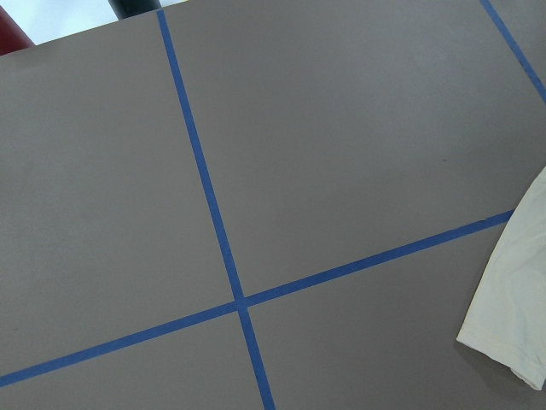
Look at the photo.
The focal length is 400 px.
> Tell me the distance from the viewpoint to the surface at (12,124). Answer in inches. Format: JSON
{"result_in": 19.2}
> i need the depth for the surface at (408,251)
Answer in inches. Format: JSON
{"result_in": 16.2}
> Report the point-to-point distance between the surface at (328,202) and the surface at (488,245). Answer in inches. Format: JSON
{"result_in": 6.6}
> distance from camera to the surface at (323,84)? Answer in inches. Format: JSON
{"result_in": 18.9}
